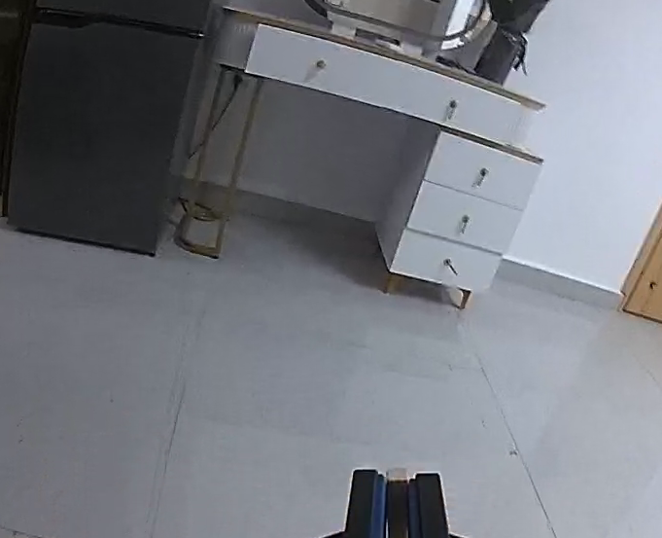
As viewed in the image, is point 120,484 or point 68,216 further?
point 68,216

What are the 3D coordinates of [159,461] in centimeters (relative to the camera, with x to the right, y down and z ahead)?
(-31.3, 33.5, 100.7)

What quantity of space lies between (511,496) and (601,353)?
103.8 centimetres

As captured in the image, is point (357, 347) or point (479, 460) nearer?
point (479, 460)

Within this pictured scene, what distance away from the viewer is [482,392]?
1.53m

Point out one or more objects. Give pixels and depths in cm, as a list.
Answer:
- dark fridge (142, 5): 136.7 cm
- white vanity desk (386, 82): 155.4 cm

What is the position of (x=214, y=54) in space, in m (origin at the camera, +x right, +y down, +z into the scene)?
(-0.325, -0.589, 1.555)

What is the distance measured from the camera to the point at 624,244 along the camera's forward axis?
2.37m

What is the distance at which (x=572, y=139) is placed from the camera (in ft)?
7.03

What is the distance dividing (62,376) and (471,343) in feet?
3.84

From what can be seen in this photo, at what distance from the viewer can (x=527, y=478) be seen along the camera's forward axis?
4.066 feet

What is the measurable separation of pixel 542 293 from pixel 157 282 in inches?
60.96

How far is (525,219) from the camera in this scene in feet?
7.51

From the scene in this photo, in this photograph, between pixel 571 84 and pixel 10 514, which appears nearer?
pixel 10 514

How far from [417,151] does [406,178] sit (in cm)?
9.7

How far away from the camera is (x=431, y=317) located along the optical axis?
6.066 feet

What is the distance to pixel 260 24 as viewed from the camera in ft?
4.79

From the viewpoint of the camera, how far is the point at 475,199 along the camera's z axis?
1741 millimetres
